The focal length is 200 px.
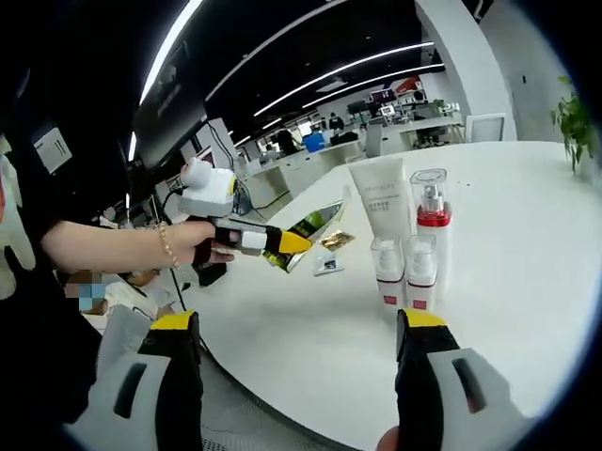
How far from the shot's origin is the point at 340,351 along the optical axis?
0.212m

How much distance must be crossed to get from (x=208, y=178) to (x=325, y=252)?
0.969ft

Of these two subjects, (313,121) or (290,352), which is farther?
(313,121)

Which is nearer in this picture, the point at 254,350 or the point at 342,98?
the point at 254,350

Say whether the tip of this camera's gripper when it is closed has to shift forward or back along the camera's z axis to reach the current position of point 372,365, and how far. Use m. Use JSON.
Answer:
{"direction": "forward", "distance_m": 0.048}

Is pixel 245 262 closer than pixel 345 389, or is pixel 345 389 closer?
pixel 345 389

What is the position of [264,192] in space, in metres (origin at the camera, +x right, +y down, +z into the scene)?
(-0.682, -0.697, 4.007)

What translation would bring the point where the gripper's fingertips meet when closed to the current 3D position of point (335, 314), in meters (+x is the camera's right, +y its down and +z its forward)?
(0.045, 0.077, 0.147)

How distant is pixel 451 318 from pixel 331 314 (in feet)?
0.576

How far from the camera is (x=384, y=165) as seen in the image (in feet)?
0.598

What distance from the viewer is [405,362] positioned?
0.216ft

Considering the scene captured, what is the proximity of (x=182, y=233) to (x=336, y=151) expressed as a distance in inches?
115.80

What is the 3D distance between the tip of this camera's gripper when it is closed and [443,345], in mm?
87

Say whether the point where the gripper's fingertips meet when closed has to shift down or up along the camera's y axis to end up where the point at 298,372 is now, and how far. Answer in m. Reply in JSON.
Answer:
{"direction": "down", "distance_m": 0.133}

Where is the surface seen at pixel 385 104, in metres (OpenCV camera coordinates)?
(2.242, -3.127, 4.064)

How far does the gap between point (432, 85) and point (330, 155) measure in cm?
534.3

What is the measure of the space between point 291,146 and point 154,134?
13.116ft

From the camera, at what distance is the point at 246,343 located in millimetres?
281

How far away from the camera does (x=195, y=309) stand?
426 mm

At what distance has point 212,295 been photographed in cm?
45.7

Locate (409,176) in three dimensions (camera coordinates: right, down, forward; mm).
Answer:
(401, -180, 619)

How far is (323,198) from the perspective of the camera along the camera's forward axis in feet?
2.523

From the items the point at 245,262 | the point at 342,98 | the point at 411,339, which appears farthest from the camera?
the point at 342,98

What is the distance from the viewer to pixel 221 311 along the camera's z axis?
385 millimetres

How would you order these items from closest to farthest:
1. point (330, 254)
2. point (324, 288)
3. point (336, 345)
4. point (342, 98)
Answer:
point (336, 345)
point (324, 288)
point (330, 254)
point (342, 98)

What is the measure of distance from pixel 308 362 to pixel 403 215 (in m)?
0.214

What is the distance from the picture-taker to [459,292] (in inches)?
7.61
